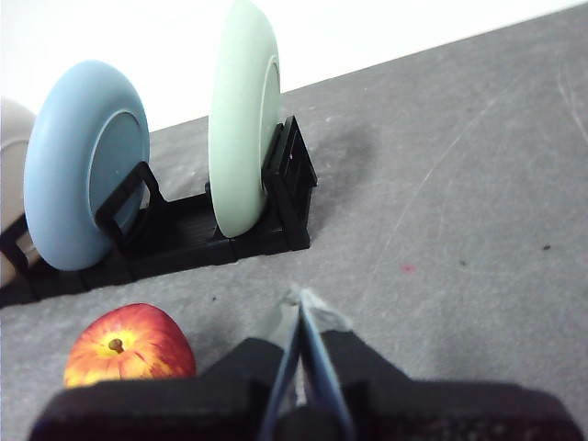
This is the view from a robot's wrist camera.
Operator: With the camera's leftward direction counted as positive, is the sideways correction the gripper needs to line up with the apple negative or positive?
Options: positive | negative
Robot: positive
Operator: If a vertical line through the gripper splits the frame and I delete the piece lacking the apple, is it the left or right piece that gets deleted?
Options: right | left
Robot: right
